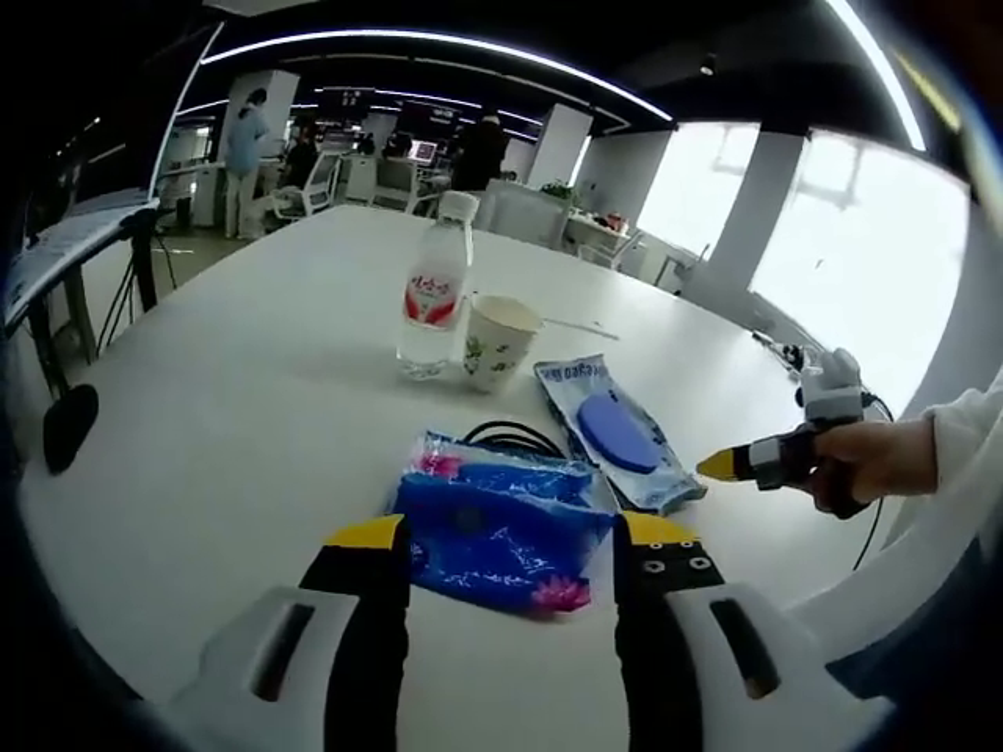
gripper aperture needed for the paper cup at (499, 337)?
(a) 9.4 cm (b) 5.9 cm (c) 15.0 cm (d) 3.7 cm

(b) 5.9 cm

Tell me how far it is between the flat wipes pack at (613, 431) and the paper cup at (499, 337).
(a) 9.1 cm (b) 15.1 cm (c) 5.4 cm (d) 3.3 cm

(b) 15.1 cm

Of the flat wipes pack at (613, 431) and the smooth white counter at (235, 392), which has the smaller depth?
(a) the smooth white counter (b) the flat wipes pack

(a) the smooth white counter

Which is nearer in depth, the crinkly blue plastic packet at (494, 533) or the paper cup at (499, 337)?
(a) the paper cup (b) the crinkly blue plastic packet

(b) the crinkly blue plastic packet

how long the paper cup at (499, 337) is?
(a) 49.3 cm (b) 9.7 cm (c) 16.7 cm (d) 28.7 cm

(b) 9.7 cm

